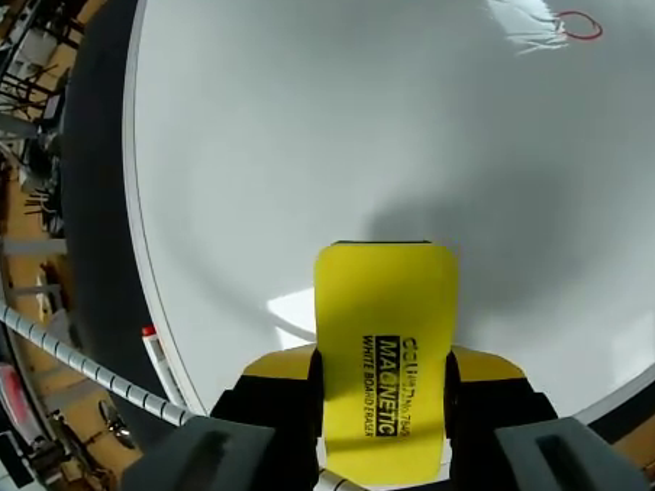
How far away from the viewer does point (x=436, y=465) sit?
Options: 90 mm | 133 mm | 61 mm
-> 90 mm
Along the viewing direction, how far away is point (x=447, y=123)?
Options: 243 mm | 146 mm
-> 146 mm
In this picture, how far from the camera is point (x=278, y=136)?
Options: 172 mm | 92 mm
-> 172 mm
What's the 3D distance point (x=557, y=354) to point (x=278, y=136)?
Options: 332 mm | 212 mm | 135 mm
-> 212 mm
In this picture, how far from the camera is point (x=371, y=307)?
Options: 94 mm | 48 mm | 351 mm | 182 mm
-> 94 mm
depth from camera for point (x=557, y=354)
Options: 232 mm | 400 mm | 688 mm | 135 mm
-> 135 mm
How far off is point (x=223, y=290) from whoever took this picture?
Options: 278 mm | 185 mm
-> 185 mm
